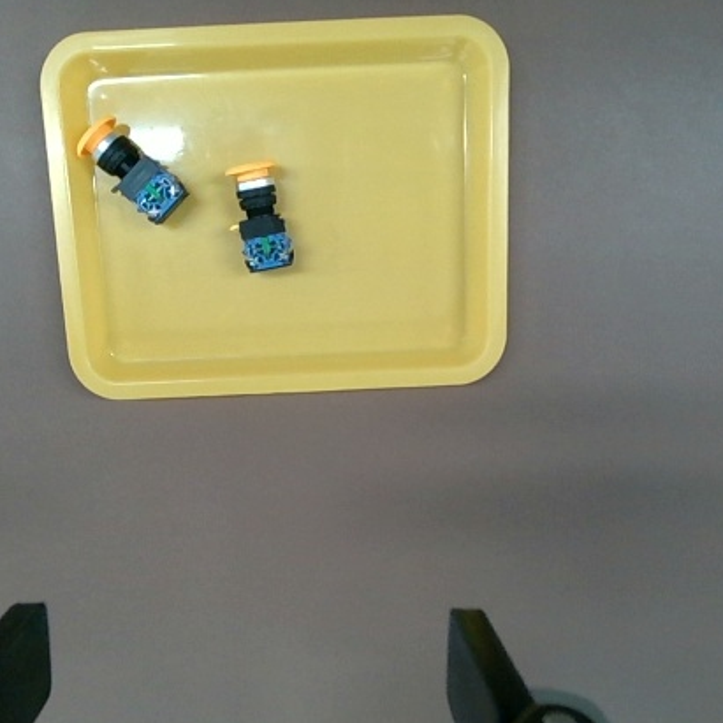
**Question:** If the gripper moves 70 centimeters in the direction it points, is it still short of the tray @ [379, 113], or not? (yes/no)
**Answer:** No

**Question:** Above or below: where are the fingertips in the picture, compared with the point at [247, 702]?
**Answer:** Above

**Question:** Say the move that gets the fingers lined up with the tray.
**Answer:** Right by 7.4 centimeters, up by 21.5 centimeters

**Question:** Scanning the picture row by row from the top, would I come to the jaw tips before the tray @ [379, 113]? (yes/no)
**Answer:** No

